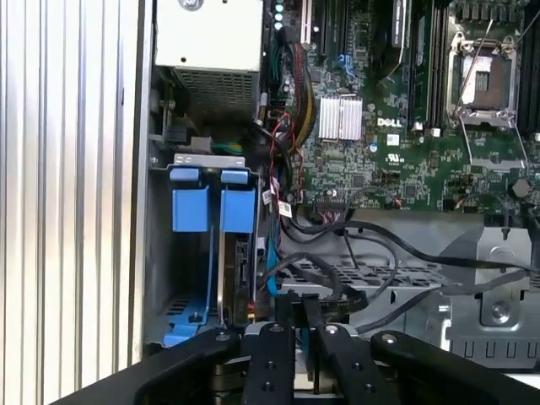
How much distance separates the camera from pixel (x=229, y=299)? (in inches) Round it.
approx. 8 in
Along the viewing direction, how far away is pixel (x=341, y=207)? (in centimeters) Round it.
approx. 35 cm
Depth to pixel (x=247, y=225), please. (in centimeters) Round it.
approx. 21 cm
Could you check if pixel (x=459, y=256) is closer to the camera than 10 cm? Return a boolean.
false
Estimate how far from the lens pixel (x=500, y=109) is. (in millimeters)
approx. 359 mm
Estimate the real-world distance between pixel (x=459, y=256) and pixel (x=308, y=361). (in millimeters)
approx. 251 mm
